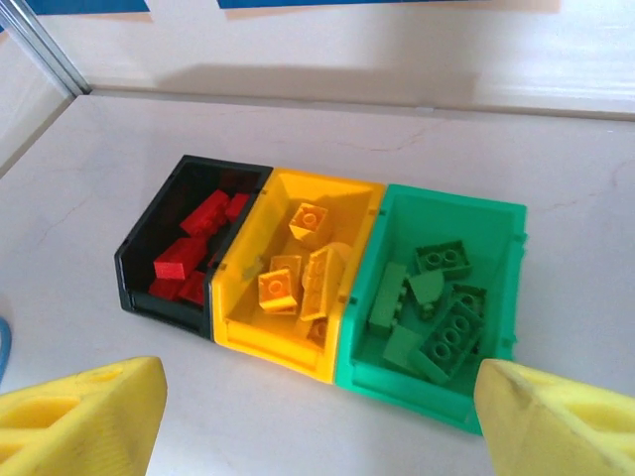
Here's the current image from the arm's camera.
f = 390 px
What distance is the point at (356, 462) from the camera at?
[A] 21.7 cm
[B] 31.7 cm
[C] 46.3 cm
B
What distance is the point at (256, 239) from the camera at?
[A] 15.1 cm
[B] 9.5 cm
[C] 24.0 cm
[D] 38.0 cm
D
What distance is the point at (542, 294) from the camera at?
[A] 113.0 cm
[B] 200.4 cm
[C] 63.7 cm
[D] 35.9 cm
D
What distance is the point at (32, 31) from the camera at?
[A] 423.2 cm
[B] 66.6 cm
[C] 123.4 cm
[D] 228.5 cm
B
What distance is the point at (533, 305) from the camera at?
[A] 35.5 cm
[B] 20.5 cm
A
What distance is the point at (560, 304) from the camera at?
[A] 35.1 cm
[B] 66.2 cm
A
